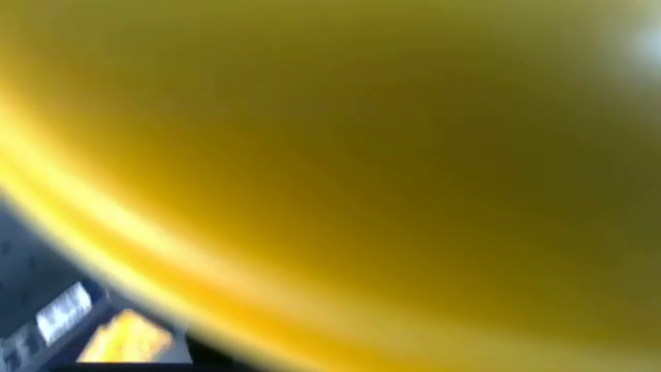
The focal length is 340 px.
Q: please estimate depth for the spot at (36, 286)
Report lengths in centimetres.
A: 25.1cm
